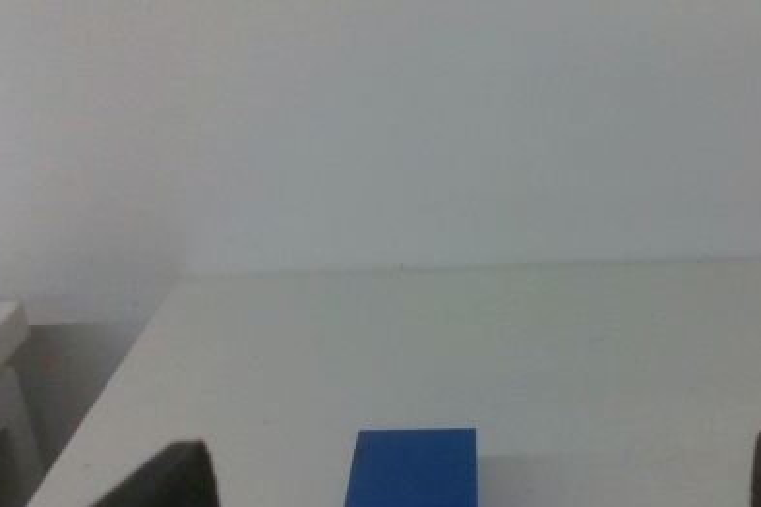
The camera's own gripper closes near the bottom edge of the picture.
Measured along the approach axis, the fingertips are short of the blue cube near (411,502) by 16.8 centimetres.
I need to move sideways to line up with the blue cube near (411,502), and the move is 2.3 centimetres left.
